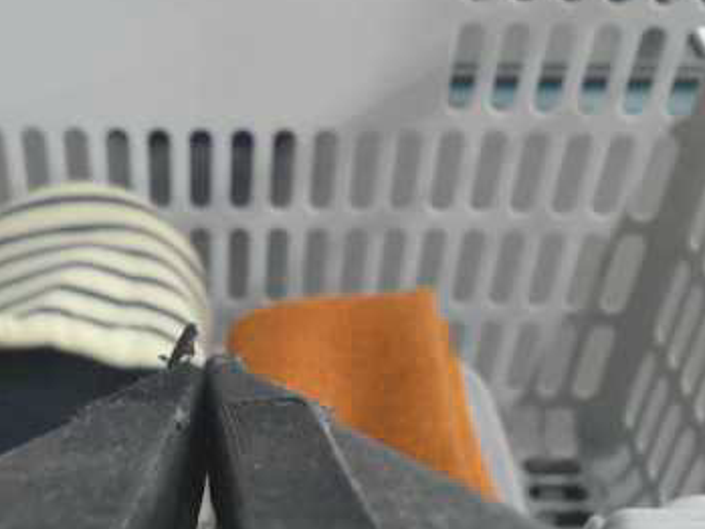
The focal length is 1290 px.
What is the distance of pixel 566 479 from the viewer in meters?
0.508

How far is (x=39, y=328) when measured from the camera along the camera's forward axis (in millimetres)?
373

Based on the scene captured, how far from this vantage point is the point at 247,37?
437 millimetres

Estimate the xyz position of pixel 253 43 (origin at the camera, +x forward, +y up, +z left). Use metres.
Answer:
(0.439, 0.075, 0.034)

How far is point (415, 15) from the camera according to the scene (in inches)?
17.27

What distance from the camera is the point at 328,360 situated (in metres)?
0.430

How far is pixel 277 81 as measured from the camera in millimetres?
449

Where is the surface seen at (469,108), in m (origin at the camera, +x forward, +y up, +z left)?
(0.463, 0.055, -0.041)

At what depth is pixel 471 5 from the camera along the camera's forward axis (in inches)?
17.24

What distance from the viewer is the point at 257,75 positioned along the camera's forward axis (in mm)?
446

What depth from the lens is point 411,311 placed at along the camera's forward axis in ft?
1.453

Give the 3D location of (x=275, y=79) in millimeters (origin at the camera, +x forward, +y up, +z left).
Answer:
(448, 64, 27)
